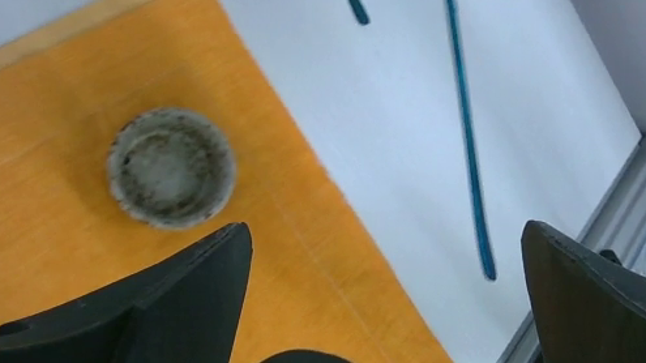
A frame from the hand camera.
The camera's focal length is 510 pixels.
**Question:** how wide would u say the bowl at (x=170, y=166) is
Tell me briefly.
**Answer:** The width of the bowl at (x=170, y=166) is 7.1 cm.

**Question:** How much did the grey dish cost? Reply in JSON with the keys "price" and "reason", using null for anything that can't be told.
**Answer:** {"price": null, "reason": "The photo doesn't show what it cost."}

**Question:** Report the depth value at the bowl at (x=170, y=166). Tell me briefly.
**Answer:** Along the camera's viewing axis, the bowl at (x=170, y=166) is 32.5 cm out.

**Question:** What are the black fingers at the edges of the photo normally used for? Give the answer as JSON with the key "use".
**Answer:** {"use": "gripping and picking up objects"}

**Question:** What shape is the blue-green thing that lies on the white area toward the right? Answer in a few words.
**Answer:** Long, thin and nearly straight

